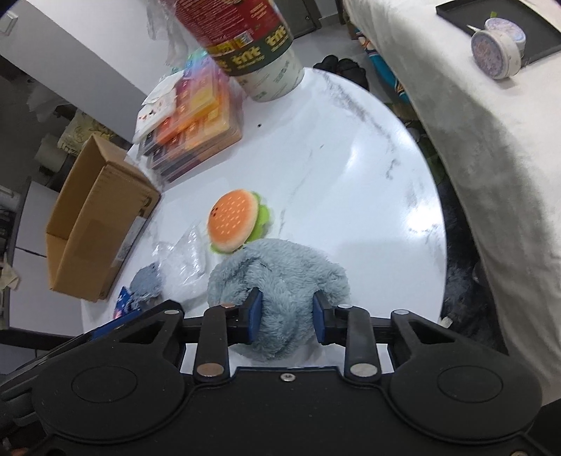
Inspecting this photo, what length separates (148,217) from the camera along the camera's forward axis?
331 mm

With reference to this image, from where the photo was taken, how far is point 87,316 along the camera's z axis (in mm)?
347

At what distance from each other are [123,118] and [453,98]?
1.147 metres

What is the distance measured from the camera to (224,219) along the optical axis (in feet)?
0.741

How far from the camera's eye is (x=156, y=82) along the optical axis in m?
0.855

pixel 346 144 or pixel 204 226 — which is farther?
pixel 204 226

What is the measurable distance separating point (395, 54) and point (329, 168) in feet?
2.640

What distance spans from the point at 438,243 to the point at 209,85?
0.956 feet

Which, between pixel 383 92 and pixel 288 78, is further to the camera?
pixel 383 92

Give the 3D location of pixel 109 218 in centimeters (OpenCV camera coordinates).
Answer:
(-22.3, -1.7, 27.2)

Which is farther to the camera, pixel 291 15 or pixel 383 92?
pixel 291 15

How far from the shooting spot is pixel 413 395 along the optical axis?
44mm

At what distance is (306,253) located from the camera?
0.150 meters

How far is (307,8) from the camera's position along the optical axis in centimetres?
124.8

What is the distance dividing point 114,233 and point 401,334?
339 mm

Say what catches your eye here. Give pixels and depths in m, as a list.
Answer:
- fluffy grey plush (276, 276): 0.141 m

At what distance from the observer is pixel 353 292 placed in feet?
0.643

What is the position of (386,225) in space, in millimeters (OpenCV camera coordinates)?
(80, -5, 200)
